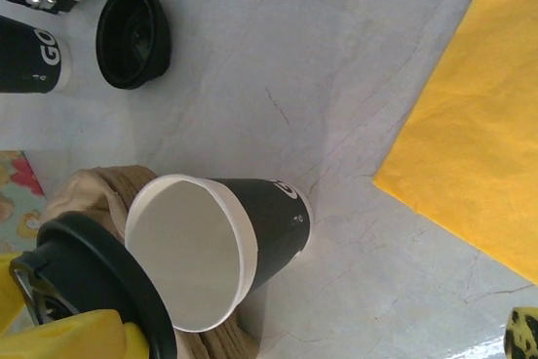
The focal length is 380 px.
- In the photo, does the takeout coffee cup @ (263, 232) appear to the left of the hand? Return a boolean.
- true
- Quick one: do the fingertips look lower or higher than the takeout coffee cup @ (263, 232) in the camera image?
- The fingertips are lower in the camera image.
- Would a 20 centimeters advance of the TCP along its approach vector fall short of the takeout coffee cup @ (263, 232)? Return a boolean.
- false
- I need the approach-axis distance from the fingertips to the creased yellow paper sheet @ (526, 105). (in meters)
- Along the tool axis, the creased yellow paper sheet @ (526, 105) sits beyond the tool tip by 0.15 meters.
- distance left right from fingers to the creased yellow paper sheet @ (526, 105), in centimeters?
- Measured left/right from the fingertips, the creased yellow paper sheet @ (526, 105) sits 12 centimeters right.
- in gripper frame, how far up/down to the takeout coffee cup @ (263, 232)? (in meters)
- The up/down offset of the takeout coffee cup @ (263, 232) from the tool axis, in the gripper's own frame, is 0.05 meters down.
